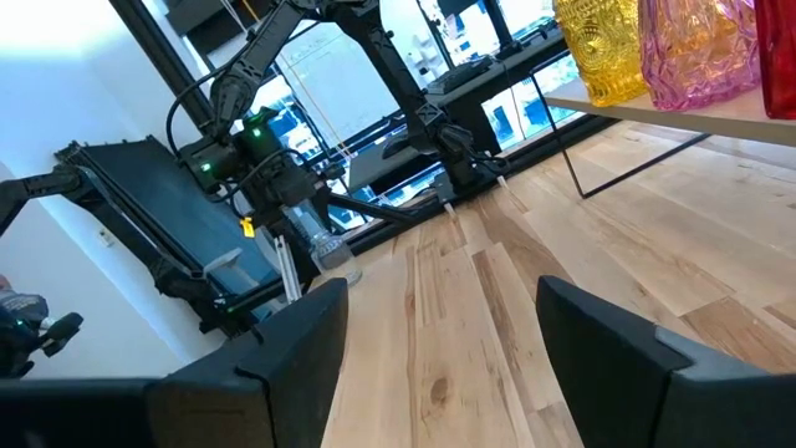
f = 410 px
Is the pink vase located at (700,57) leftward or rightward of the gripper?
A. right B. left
A
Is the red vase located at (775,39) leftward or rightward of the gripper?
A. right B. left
A
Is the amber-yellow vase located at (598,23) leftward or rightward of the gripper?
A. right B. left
A
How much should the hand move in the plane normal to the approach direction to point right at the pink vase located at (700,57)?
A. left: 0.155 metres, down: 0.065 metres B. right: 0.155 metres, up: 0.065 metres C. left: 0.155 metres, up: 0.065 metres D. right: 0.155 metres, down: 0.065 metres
B
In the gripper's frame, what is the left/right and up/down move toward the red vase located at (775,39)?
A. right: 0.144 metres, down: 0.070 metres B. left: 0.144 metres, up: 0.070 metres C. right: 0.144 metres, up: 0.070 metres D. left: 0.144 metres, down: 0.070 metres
C
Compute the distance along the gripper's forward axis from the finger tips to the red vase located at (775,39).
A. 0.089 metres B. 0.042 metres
A
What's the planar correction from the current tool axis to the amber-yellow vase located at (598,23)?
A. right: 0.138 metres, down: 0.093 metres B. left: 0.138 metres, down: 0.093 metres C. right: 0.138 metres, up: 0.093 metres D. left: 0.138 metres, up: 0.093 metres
C
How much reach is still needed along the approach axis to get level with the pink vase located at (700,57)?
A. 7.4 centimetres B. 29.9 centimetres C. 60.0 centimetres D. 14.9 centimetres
D
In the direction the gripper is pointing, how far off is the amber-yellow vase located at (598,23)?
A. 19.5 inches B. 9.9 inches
B
